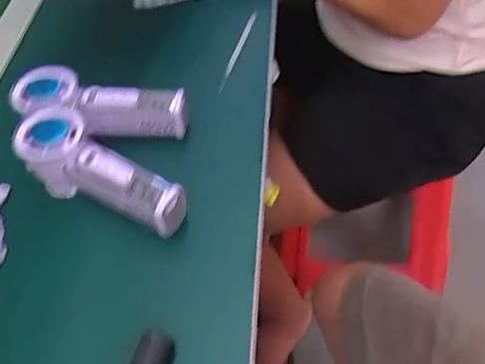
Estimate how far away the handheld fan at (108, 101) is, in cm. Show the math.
Edges: (12, 88), (187, 122)
True span ≈ 16.5 cm
Span in the image = sqrt((187 - 12)^2 + (122 - 88)^2) = 178 px
Focal length ≈ 550 px
Distance from the camera = focal length * true span / span in the image = 550 * 16.5 / 178 = 51.0 cm
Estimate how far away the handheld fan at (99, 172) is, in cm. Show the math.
Edges: (21, 121), (175, 232)
True span ≈ 15.8 cm
Span in the image = sqrt((175 - 21)^2 + (232 - 121)^2) = 190 px
Distance from the camera = focal length * true span / span in the image = 550 * 15.8 / 190 = 45.7 cm
